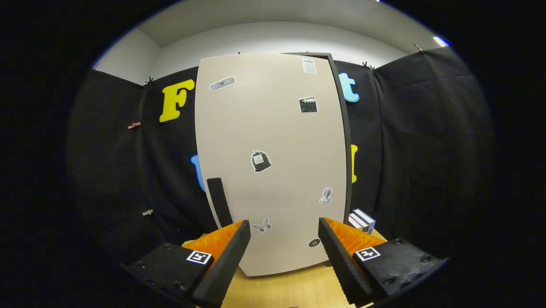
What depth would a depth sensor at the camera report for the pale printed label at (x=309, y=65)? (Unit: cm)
30.9 cm
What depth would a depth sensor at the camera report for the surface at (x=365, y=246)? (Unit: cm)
7.2 cm
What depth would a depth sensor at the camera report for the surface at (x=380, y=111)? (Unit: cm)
85.6 cm
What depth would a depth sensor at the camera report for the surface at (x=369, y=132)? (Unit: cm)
87.8 cm
